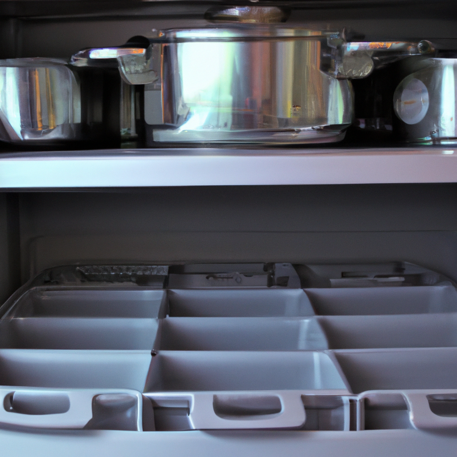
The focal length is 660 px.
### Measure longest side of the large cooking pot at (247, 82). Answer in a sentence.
The longest measurement of the large cooking pot at (247, 82) is around 0.389 m.

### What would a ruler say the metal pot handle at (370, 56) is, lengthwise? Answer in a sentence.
The overall length of the metal pot handle at (370, 56) works out to 0.120 m.

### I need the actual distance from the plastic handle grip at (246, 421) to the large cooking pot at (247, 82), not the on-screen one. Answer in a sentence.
The distance separating the plastic handle grip at (246, 421) and the large cooking pot at (247, 82) is roughly 0.353 m.

